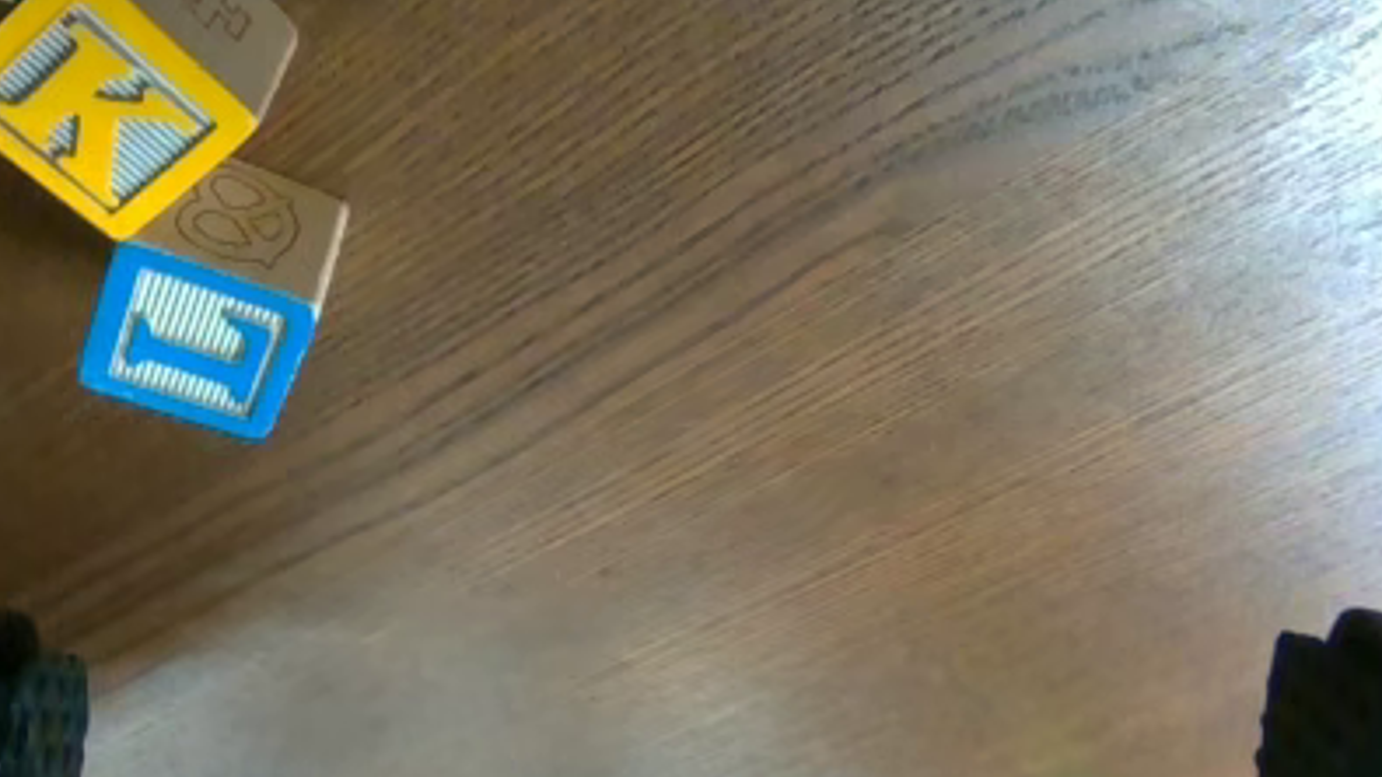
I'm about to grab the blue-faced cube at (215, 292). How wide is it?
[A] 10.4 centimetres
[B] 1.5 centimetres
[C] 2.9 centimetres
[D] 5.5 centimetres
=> C
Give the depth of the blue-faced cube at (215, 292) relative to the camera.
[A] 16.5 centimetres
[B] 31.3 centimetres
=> A
